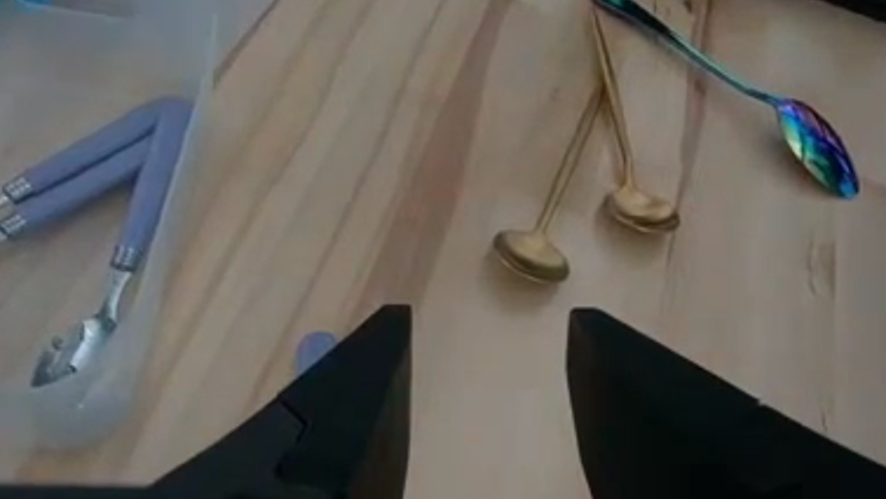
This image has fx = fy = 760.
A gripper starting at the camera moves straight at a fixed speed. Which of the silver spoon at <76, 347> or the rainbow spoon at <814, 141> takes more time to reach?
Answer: the rainbow spoon
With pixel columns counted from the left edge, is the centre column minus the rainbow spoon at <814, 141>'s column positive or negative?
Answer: negative
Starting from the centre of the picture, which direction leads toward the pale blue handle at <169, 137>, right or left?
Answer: left
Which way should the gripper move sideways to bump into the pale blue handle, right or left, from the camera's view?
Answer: left
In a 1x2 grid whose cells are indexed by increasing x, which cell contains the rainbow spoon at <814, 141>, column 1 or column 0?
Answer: column 1
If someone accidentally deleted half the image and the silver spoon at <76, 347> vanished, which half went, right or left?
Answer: left
